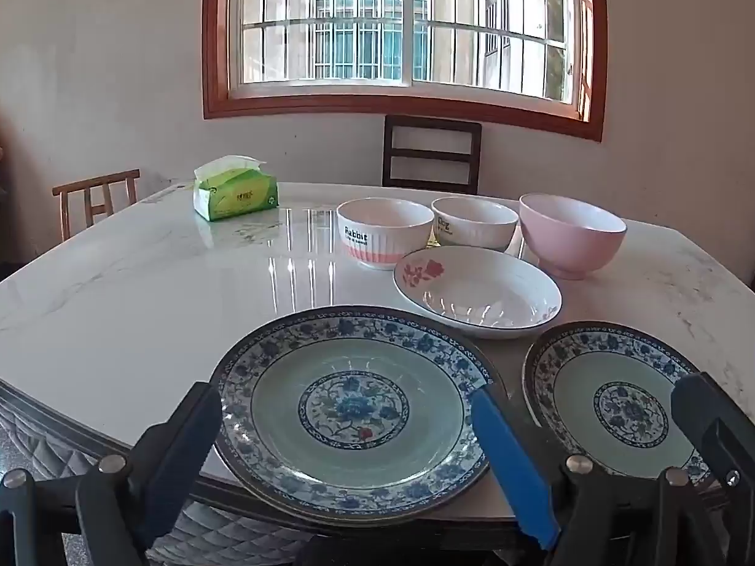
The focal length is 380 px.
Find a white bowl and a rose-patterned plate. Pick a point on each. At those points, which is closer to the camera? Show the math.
White bowl: pixel (380, 229), depth ≈ 38.2 cm
Rose-patterned plate: pixel (346, 407), depth ≈ 24.0 cm
Compare the depths: 24.0 < 38.2
Closer: rose-patterned plate
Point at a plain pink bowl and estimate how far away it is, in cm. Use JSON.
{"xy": [574, 237], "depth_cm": 35.8}
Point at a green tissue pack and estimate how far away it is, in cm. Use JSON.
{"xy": [230, 185], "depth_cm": 59.2}
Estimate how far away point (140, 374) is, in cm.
26.7
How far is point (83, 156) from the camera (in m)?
1.397
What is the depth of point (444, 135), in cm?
120.5
